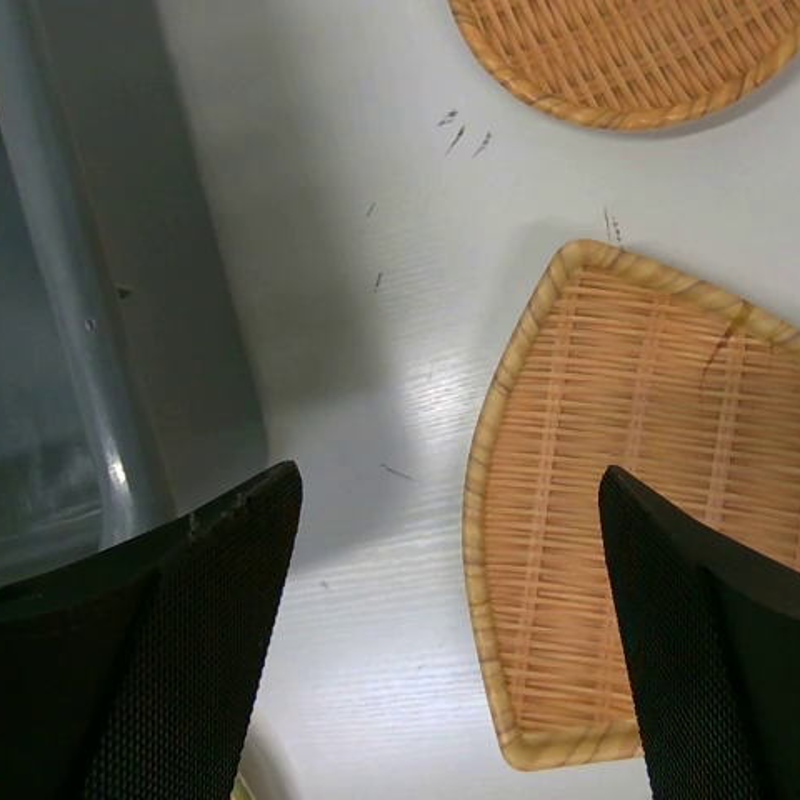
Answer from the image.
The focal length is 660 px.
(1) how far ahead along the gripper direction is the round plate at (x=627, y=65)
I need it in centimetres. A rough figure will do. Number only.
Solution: 22
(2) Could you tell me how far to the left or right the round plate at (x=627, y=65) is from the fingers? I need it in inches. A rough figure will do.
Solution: right: 3
